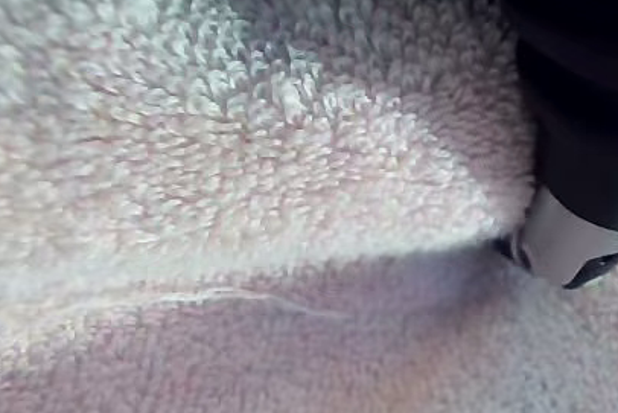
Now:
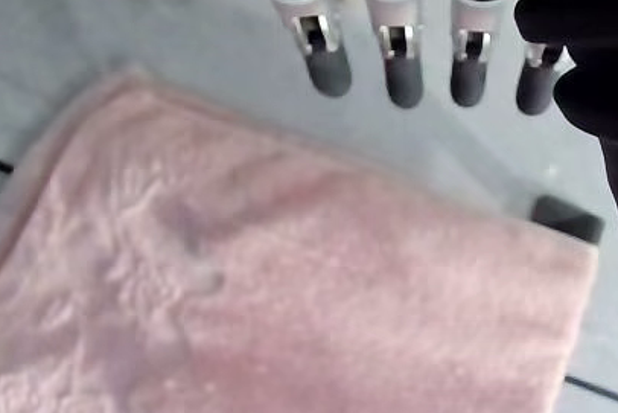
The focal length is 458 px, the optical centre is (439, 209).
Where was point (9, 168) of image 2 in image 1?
out of view
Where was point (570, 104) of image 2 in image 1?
on the gripper
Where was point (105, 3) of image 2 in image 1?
out of view
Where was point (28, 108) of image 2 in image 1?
out of view
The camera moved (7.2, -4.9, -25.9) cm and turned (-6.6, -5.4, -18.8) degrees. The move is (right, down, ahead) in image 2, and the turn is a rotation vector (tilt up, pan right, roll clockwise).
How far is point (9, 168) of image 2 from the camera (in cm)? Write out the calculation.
In image 1: out of view, so can't triangulate
Depth by eye ≈ 29.4 cm
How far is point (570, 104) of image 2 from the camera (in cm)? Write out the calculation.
In image 1: it moves with the camera, so can't triangulate
Depth by eye ≈ 7.2 cm
